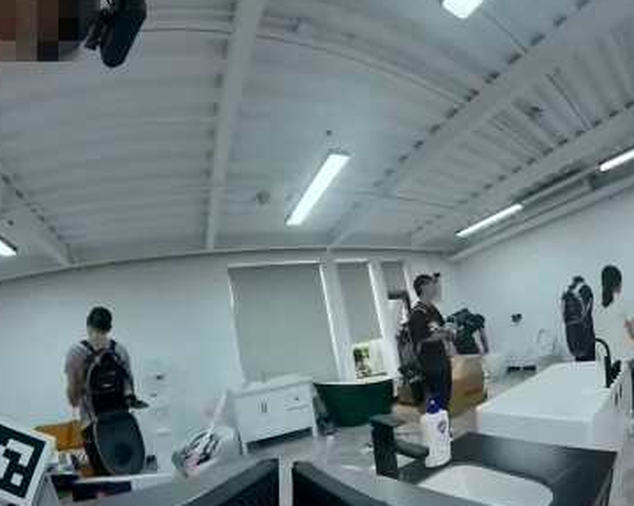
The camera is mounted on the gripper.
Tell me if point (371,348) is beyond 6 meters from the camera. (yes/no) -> no
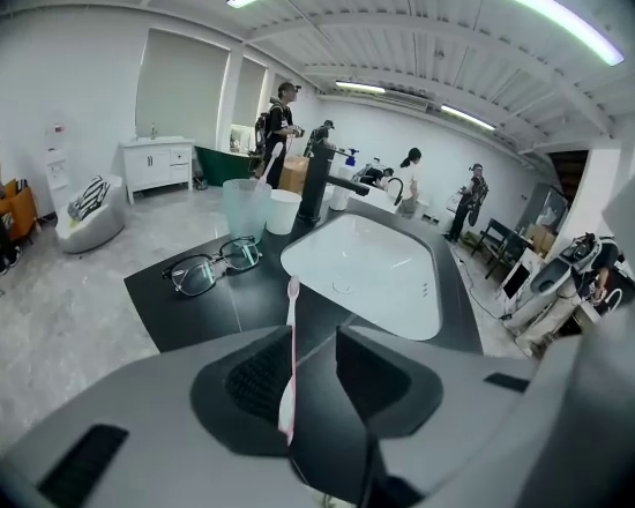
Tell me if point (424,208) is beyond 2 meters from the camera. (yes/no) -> yes
